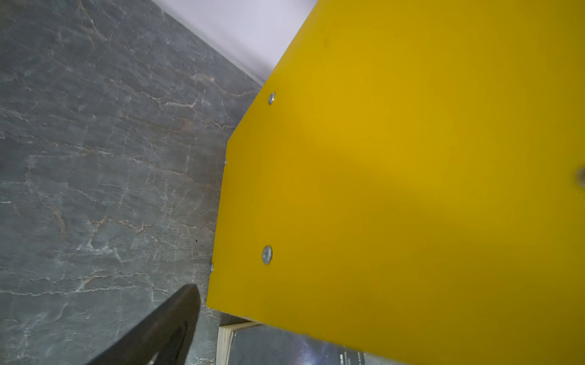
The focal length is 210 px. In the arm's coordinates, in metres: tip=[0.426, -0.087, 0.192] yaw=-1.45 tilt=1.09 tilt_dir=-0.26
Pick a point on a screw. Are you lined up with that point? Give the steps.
Screw: pixel (267, 252)
Spot straight below the gripper: (196, 300)
Offset right in the picture ~ 0.005 m
Offset up in the picture ~ 0.025 m
Picture right, in the arm's axes = (cos(yaw), sin(yaw)) = (cos(-1.45), sin(-1.45)) = (0.121, -0.993)
Picture up, in the arm's axes = (-sin(yaw), cos(yaw)) = (0.993, 0.121)
Move = offset right * picture right + offset up * picture up = 0.005 * (0.121, -0.993) + 0.025 * (0.993, 0.121) = (0.025, -0.002) m
New position = tip + move = (0.426, -0.087) + (0.025, -0.002) = (0.451, -0.089) m
Length of the move = sqrt(0.025**2 + (-0.002)**2) = 0.025 m
Lined up (within 0.02 m)? 0.025 >= 0.02, so no
